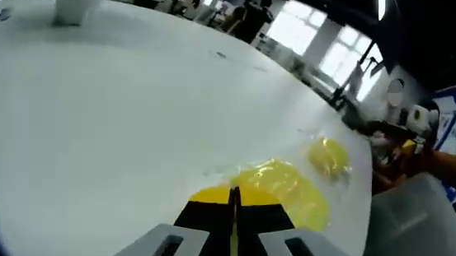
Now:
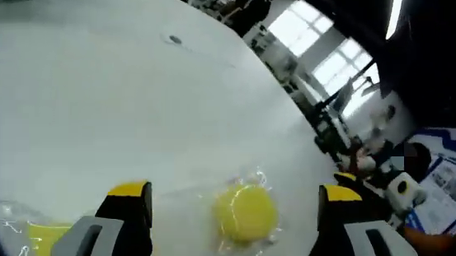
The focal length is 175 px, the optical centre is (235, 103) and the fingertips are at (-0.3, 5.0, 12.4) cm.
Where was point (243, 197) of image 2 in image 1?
[329, 140]
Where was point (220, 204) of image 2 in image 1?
[317, 149]
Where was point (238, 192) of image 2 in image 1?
[325, 138]
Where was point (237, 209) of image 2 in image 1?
[330, 150]
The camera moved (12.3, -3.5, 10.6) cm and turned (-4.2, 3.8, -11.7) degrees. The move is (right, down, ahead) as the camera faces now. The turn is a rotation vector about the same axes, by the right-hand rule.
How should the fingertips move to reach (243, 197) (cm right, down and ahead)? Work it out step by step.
Match in image 1: (329, 140)
Lens distortion: too large to triangulate
Depth ≈ 18.5 cm
Right of the camera ≈ 0.9 cm
Down from the camera ≈ 11.2 cm
From the fingertips = (right, down, depth) - fingertips = (0.9, 11.2, 18.5) - (-0.3, 5.0, 12.4) = (1.2, 6.2, 6.1) cm
Is that point where the fingertips would close? no
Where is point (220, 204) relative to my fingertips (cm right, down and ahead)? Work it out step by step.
Match in image 1: (317, 149)
Lens distortion: too large to triangulate
Depth ≈ 17.9 cm
Right of the camera ≈ -1.8 cm
Down from the camera ≈ 11.8 cm
From the fingertips = (right, down, depth) - fingertips = (-1.8, 11.8, 17.9) - (-0.3, 5.0, 12.4) = (-1.5, 6.8, 5.5) cm
Is that point where the fingertips would close? no
